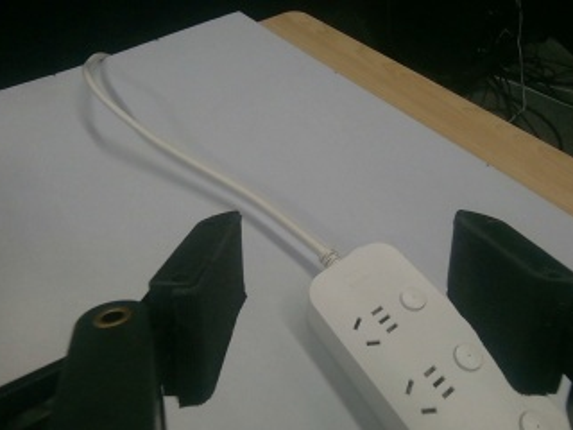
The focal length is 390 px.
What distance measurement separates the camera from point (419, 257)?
0.28 m

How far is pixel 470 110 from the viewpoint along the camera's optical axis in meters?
0.42

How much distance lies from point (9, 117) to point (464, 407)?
45.9 cm

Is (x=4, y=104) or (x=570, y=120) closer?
(x=4, y=104)

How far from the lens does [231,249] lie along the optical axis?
8.8 cm

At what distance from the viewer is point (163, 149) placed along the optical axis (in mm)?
360

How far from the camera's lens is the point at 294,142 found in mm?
363

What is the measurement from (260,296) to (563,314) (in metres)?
0.21

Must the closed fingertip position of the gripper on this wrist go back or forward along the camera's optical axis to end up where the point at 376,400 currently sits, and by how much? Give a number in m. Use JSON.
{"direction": "forward", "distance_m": 0.089}

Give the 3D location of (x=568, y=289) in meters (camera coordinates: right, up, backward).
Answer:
(0.050, -0.013, -0.066)

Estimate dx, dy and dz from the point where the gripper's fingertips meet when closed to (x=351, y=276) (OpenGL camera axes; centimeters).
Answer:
(2.5, -3.1, -12.3)

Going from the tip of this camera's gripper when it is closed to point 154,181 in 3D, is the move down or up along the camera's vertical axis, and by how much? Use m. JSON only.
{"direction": "up", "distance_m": 0.034}

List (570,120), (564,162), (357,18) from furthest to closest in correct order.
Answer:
(357,18)
(570,120)
(564,162)

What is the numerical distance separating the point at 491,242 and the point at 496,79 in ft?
6.34

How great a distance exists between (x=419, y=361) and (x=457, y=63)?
69.19 inches

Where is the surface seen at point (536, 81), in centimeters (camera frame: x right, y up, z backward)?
(111.6, 59.7, -167.3)

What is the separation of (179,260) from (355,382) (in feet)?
0.57

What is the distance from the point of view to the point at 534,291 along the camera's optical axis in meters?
0.07

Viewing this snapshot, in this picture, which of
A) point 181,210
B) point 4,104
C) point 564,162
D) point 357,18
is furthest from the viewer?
point 357,18

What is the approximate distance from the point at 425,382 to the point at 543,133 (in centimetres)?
160.6

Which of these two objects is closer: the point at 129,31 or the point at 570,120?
the point at 129,31

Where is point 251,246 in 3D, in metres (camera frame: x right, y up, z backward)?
(-0.025, -0.023, -0.289)

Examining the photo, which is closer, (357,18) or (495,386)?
(495,386)

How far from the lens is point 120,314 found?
2.72 inches

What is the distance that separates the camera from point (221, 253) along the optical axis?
0.263ft

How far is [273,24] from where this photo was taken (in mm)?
556

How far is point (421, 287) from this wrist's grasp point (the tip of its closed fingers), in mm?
139
